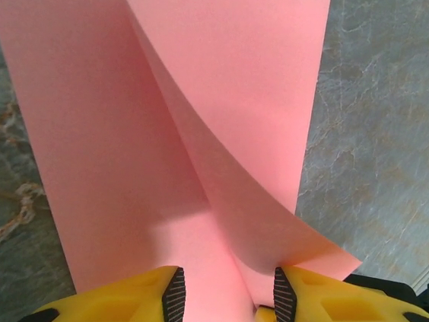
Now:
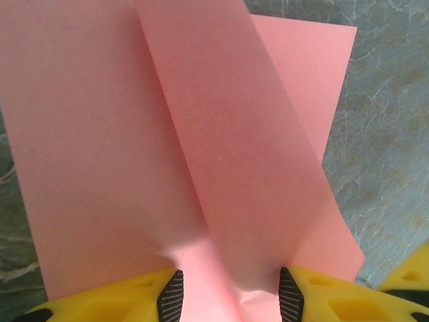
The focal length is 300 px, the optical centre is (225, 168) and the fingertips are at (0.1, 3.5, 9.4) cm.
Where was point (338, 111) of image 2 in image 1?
[333, 79]
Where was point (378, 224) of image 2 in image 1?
[374, 201]
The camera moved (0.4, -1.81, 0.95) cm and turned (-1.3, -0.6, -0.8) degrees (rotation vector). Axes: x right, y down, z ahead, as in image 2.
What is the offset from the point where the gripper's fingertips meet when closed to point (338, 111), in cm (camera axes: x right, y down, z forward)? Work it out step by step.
Same point in image 1: (333, 79)
Lens distortion: small
Without the rotation = (333, 79) rotated by (1.3, 0.6, 0.8) degrees = (339, 73)
Shift in y = 73 - 111 = -38 px
Pixels from centre = 73 - 168 = -95 px
Depth = (focal length * move down - pixels from centre * move ahead) / shift = (300 * (-1.81) - (-95) * 0.95) / (-38) = (-543 - (-90.25)) / (-38) = -452.75 / (-38) = 11.9 cm
Right of the camera = (x - centre x) * depth / focal length = (338 - 225) * 11.9 / 300 = 4.5 cm
Down from the camera = (y - centre y) * depth / focal length = (111 - 168) * 11.9 / 300 = -2.3 cm
From the fingertips = (right, down, depth) - fingertips = (4.5, -2.3, 11.9) - (0.1, 3.5, 9.4) = (4.4, -5.8, 2.5) cm
If I closed now, would that point be between the fingertips? no
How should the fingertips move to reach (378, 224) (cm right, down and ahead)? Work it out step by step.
Same point in image 1: (374, 201)
Lens distortion: small
Without the rotation = (374, 201) rotated by (1.3, 0.6, 0.8) degrees = (377, 196)
Shift in y = 196 - 224 = -28 px
Pixels from centre = 196 - 168 = 28 px
Depth = (focal length * move down - pixels from centre * move ahead) / shift = (300 * (-1.81) - 28 * 0.95) / (-28) = (-543 - 26.6) / (-28) = -569.6 / (-28) = 20.3 cm
Right of the camera = (x - centre x) * depth / focal length = (378 - 225) * 20.3 / 300 = 10.4 cm
Down from the camera = (y - centre y) * depth / focal length = (224 - 168) * 20.3 / 300 = 3.8 cm
From the fingertips = (right, down, depth) - fingertips = (10.4, 3.8, 20.3) - (0.1, 3.5, 9.4) = (10.3, 0.3, 10.9) cm
If I closed now, would that point be between the fingertips? no
